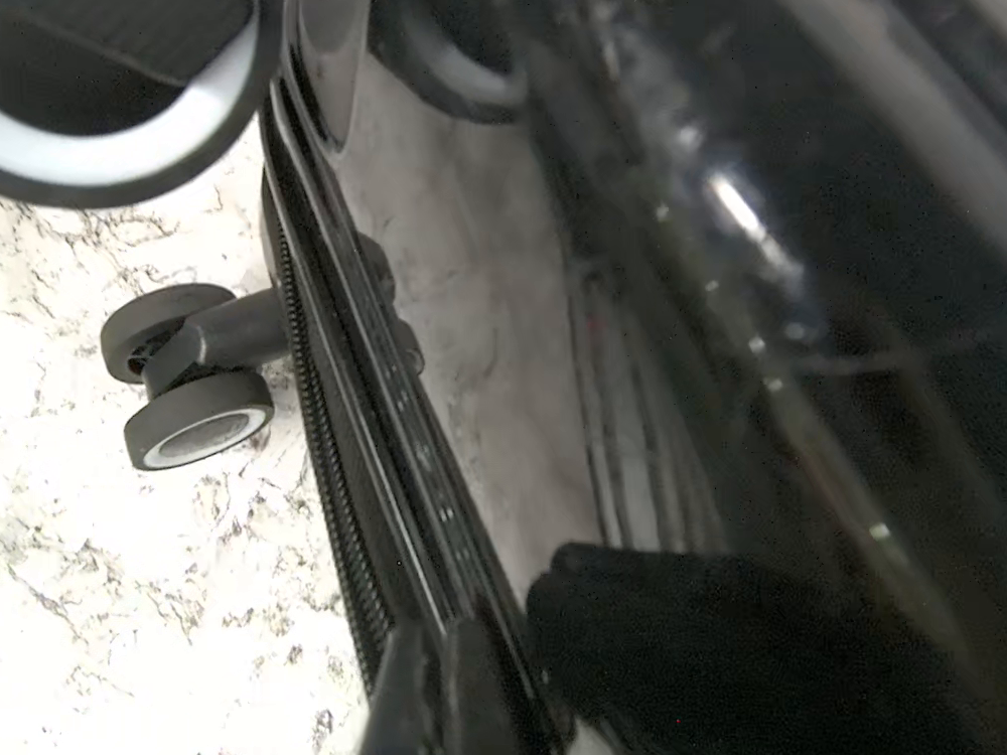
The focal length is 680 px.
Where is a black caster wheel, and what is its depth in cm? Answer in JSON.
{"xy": [203, 416], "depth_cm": 24.2}
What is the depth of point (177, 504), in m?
0.302
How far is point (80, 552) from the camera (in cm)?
29.2
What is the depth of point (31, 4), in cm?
7.4
